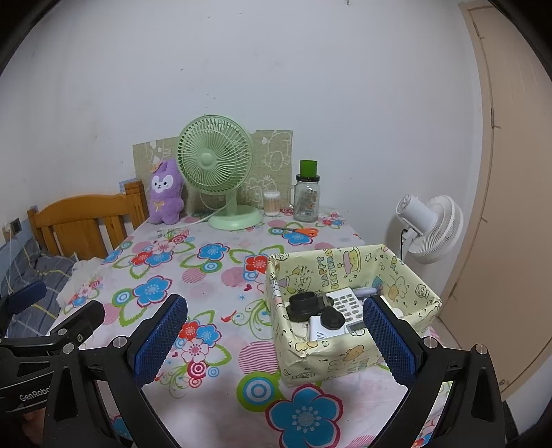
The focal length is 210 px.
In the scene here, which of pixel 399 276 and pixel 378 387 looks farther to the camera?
pixel 399 276

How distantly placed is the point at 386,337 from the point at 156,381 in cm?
27.5

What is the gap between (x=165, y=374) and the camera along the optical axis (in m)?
0.208

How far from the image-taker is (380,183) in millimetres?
757

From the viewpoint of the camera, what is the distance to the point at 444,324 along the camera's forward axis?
98.1cm

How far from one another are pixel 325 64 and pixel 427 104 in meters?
0.486

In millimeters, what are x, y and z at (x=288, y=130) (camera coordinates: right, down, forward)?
(50, -358, 657)

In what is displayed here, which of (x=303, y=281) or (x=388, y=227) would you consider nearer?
(x=303, y=281)

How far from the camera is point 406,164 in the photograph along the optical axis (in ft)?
2.368

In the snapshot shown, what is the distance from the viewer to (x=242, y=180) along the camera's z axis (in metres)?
0.531

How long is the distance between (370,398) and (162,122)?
890 mm

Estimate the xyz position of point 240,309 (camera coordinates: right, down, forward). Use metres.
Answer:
(-0.055, 0.120, 0.330)

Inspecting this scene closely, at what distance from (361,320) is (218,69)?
79.6 centimetres

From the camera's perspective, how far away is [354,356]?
0.174 m

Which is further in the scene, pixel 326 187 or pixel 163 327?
pixel 326 187

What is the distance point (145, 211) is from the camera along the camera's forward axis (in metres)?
0.712

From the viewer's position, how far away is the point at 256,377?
22.1 centimetres

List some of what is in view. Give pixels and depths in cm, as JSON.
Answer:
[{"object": "white fan", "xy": [428, 227], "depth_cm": 63.4}]
